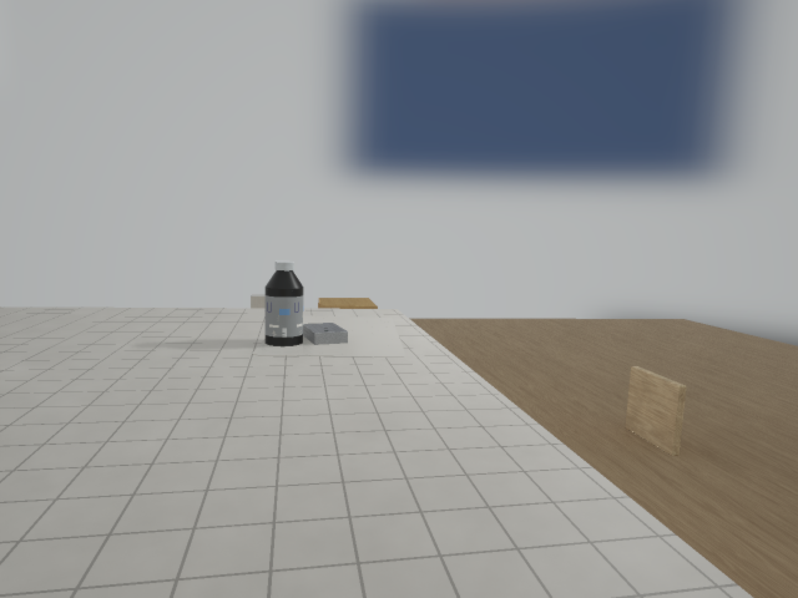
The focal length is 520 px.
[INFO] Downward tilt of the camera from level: 8 deg
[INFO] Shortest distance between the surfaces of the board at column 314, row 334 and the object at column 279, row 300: 0.5 in
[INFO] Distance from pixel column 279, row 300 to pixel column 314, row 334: 3.1 in
